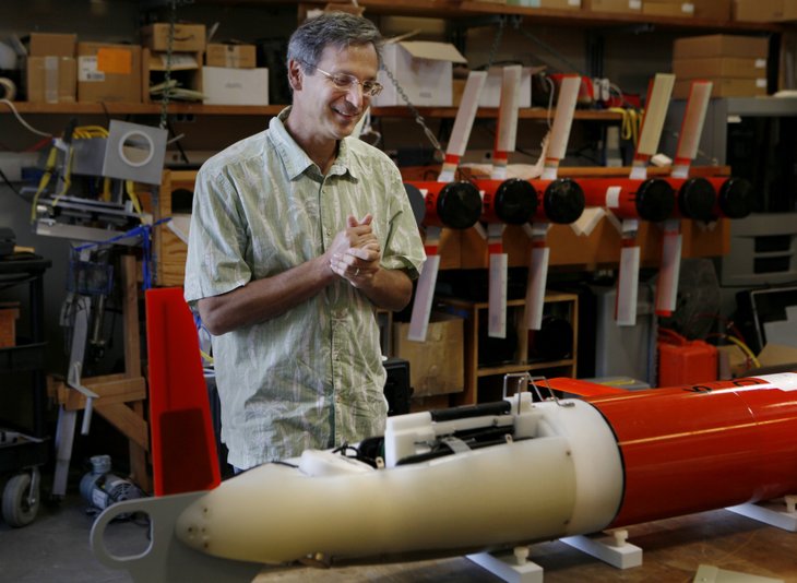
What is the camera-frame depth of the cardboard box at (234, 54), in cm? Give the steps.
Edges: (205, 55), (256, 57)
Real size across the line of sight ≈ 18.9 cm
Apparent size = sqrt((256 - 205)^2 + (57 - 55)^2) = 51 px
Focal length ≈ 1070 px
Depth = focal length * real size / apparent size = 1070 * 18.9 / 51 = 396.5 cm
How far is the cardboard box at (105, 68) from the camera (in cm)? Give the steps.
Edges: (77, 73), (142, 73)
Real size across the line of sight ≈ 22.6 cm
Apparent size = 142 - 77 = 65 px
Depth = focal length * real size / apparent size = 1070 * 22.6 / 65 = 372.0 cm
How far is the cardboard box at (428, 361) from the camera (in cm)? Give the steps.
Edges: (440, 316), (440, 396)
Real size across the line of sight ≈ 28.8 cm
Apparent size = 396 - 316 = 80 px
Depth = focal length * real size / apparent size = 1070 * 28.8 / 80 = 385.2 cm
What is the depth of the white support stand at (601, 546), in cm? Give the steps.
Edges: (560, 540), (642, 563)
Real size across the line of sight ≈ 13.0 cm
Apparent size = sqrt((642 - 560)^2 + (563 - 540)^2) = 85 px
Depth = focal length * real size / apparent size = 1070 * 13.0 / 85 = 163.6 cm
